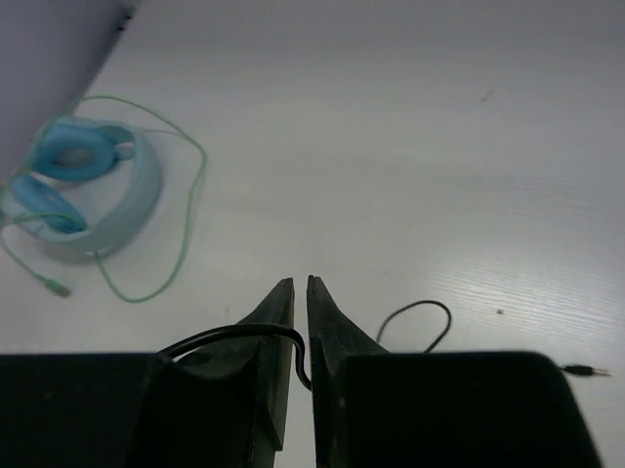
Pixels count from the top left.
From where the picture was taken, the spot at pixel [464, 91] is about 17.7 inches away.
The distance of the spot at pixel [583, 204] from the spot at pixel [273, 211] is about 12.6 inches.
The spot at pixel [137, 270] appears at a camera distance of 19.0 inches.
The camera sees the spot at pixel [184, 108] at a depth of 22.6 inches.
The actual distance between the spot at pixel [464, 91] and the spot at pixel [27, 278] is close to 24.6 inches.
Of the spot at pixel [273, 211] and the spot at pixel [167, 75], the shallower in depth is the spot at pixel [273, 211].
